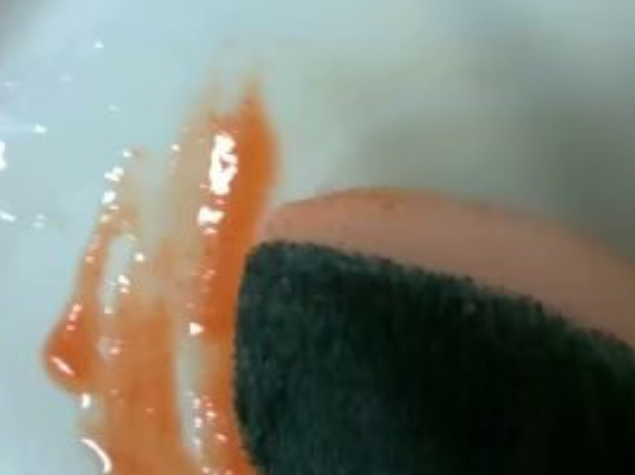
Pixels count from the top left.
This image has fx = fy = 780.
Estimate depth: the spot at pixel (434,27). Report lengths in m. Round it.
0.09 m
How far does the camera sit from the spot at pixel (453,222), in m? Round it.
0.09 m
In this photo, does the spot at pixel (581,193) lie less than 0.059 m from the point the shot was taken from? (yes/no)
no
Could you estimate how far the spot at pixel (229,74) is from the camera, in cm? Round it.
9 cm
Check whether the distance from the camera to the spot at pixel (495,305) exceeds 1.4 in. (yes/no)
yes
